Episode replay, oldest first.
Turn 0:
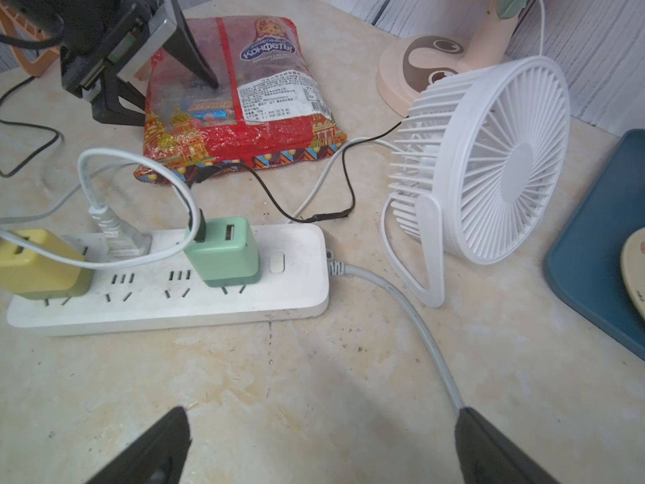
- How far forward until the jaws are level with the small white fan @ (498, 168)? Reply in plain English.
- Around 12.2 centimetres forward.
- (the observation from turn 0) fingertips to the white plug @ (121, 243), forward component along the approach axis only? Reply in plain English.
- Looks like 11.7 centimetres.
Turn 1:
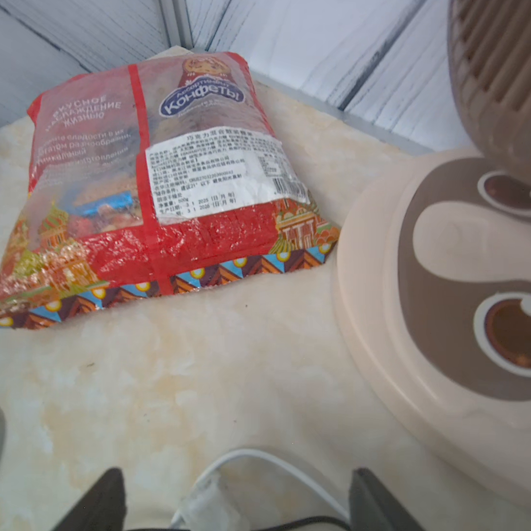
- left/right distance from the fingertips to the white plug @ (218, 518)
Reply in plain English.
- Roughly 1.0 centimetres left for the white plug @ (218, 518).
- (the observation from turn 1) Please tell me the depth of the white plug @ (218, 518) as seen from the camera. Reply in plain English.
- I'd say 14.5 centimetres.
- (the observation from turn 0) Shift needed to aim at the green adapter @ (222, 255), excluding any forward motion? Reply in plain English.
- Jog 6.5 centimetres left and 1.1 centimetres up.
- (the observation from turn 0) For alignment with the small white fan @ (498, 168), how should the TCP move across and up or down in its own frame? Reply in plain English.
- Move 11.4 centimetres right and 5.5 centimetres up.
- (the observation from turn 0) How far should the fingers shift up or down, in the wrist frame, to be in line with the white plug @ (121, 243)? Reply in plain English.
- I'd say 0.5 centimetres up.
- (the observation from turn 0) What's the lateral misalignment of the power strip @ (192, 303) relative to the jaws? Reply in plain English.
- Best guess: 9.4 centimetres left.
